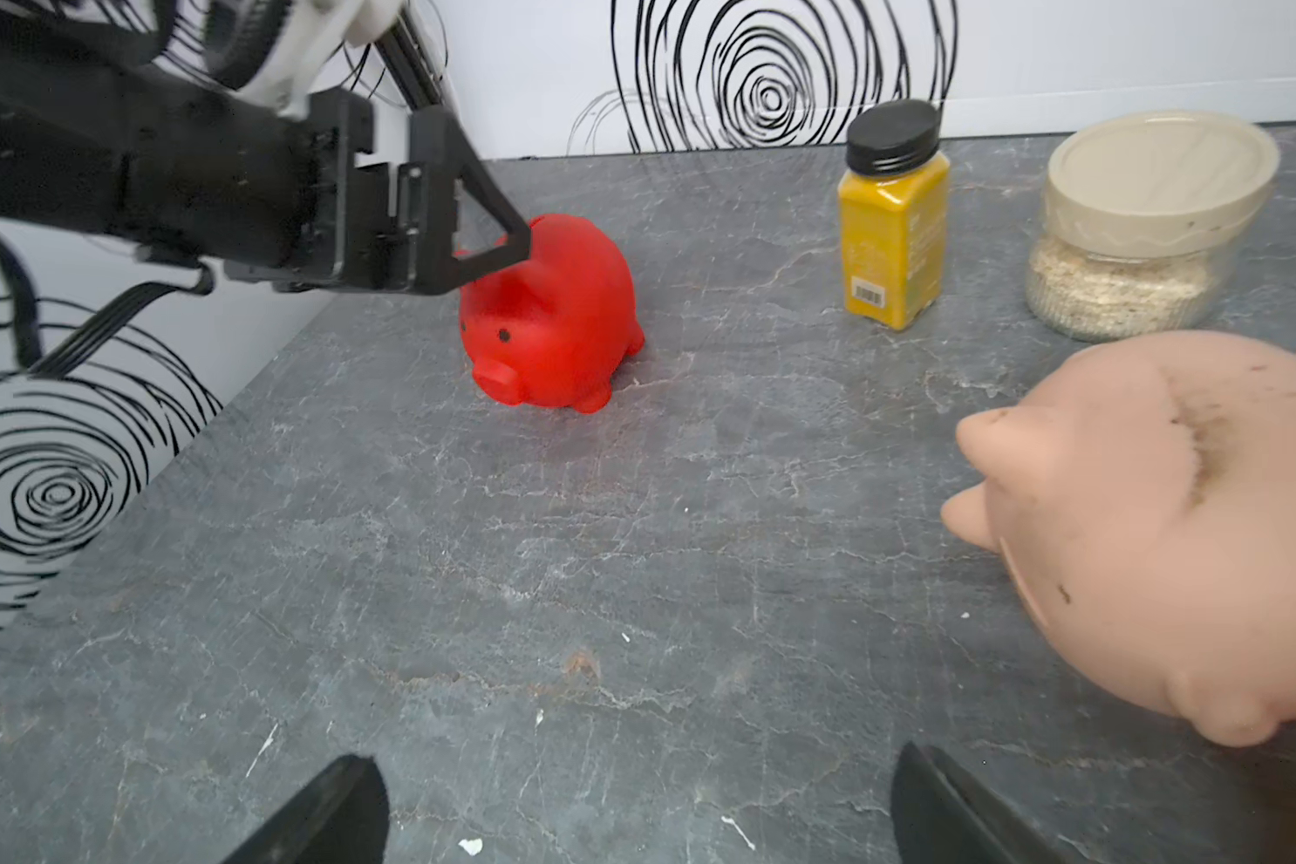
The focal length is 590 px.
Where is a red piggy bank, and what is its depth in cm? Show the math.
Location: (547, 322)
Opposite edges: (486, 392), (624, 259)
Span in pixels = √((624 - 486)² + (392 - 259)²) = 192 px
Real span ≈ 11.5 cm
Depth = focal length × real span / span in pixels = 590 × 11.5 / 192 = 35.3 cm
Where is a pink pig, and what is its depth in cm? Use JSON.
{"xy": [1244, 554], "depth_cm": 14.6}
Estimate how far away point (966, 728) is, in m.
0.22
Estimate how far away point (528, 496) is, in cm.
36.4
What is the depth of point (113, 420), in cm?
54.9
